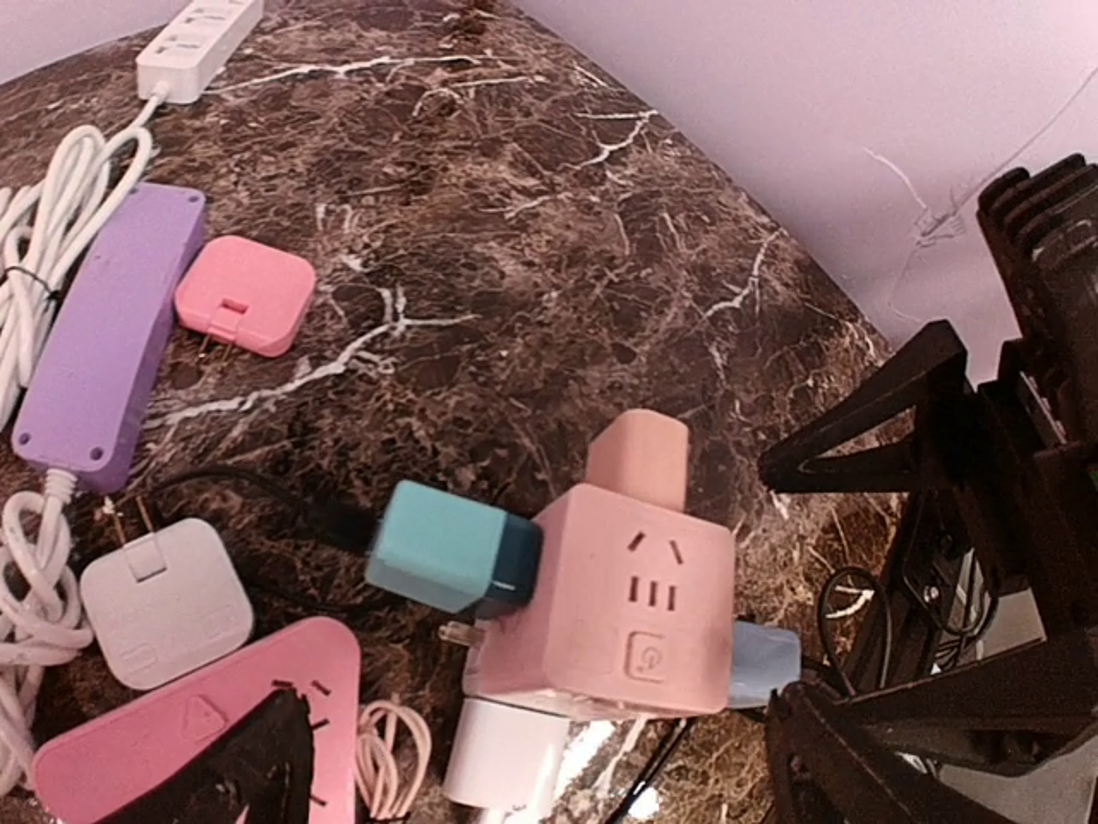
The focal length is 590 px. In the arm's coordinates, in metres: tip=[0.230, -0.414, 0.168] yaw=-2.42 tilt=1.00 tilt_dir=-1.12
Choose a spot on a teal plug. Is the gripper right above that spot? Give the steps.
Teal plug: pixel (452, 553)
Going straight down, the gripper lands at: (410, 723)
Gap right in the image: about -0.006 m (as if seen from straight overhead; perspective puts the point's pixel right of the landing spot)
Gap up in the image: about 0.046 m
Image right, in the arm's axes = (cos(yaw), sin(yaw)) = (cos(-2.42), sin(-2.42)) = (-0.751, -0.661)
Image up, in the arm's axes = (-sin(yaw), cos(yaw)) = (0.661, -0.751)
Move = gap right * image right + gap up * image up = -0.006 * (-0.751, -0.661) + 0.046 * (0.661, -0.751) = (0.035, -0.031) m
Target = tip + move = (0.230, -0.414) + (0.035, -0.031) = (0.265, -0.445) m
Distance to move = sqrt(0.035^2 + (-0.031)^2) = 0.047 m
Lined up (within 0.02 m)? 0.047 >= 0.02, so no
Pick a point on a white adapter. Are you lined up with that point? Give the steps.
White adapter: pixel (165, 601)
Going straight down, the gripper lands at: (410, 723)
Gap right in the image: about -0.099 m
Gap up in the image: about 0.034 m
Image right, in the arm's axes = (cos(yaw), sin(yaw)) = (cos(-2.42), sin(-2.42)) = (-0.751, -0.661)
Image up, in the arm's axes = (-sin(yaw), cos(yaw)) = (0.661, -0.751)
Move = gap right * image right + gap up * image up = -0.099 * (-0.751, -0.661) + 0.034 * (0.661, -0.751) = (0.097, 0.040) m
Target = tip + move = (0.230, -0.414) + (0.097, 0.040) = (0.327, -0.374) m
Distance to move = sqrt(0.097^2 + 0.040^2) = 0.105 m
Lined up (within 0.02 m)? 0.105 >= 0.02, so no
